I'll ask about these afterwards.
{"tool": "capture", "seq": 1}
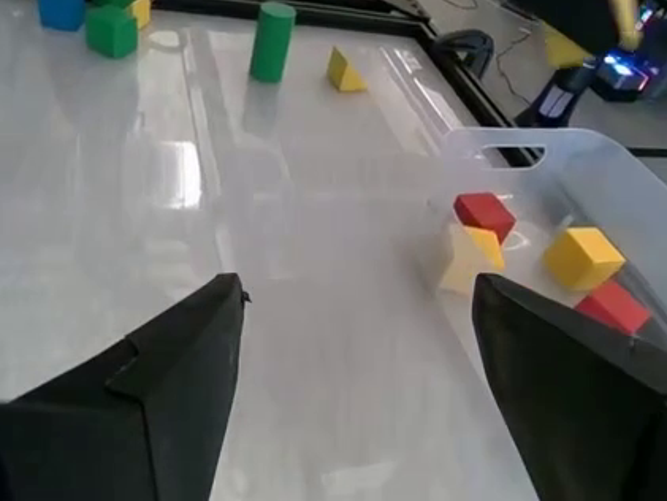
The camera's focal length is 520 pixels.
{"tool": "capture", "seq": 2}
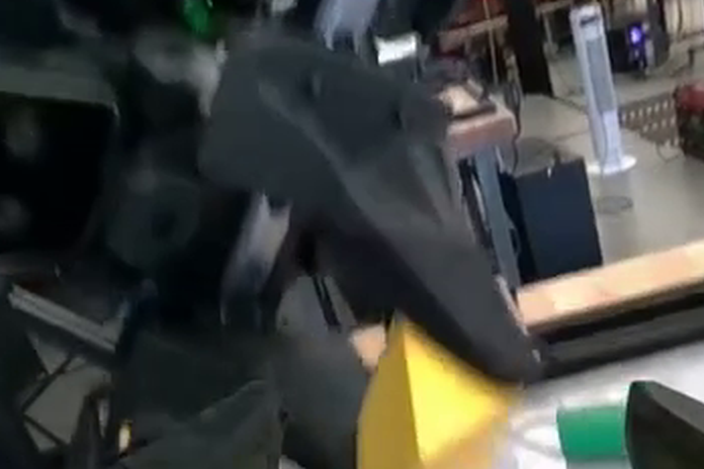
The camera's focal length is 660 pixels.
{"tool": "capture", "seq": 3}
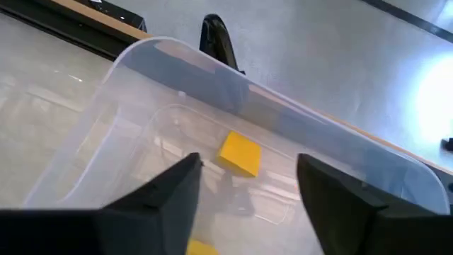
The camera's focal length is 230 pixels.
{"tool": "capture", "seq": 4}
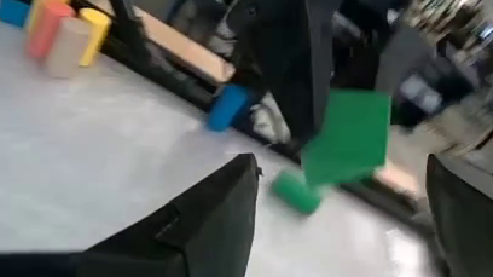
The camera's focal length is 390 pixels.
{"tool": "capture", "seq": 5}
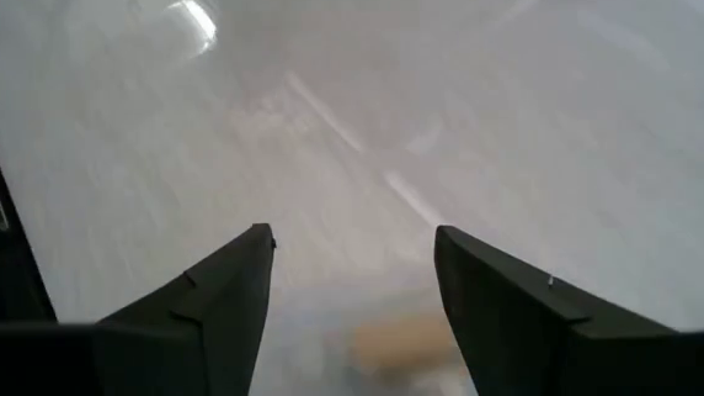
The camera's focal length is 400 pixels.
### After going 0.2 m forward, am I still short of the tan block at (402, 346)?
no

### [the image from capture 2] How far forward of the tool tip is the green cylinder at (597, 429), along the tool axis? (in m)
0.261

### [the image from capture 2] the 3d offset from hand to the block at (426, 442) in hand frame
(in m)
left 0.005, down 0.003, back 0.003

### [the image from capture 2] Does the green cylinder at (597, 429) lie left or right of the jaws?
right

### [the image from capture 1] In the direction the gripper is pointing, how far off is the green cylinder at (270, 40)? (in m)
0.372

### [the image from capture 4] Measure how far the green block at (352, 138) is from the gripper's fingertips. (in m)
0.039

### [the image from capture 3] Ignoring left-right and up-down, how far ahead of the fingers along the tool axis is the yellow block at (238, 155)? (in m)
0.075

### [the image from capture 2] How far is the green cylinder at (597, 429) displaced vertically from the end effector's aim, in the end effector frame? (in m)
down 0.163

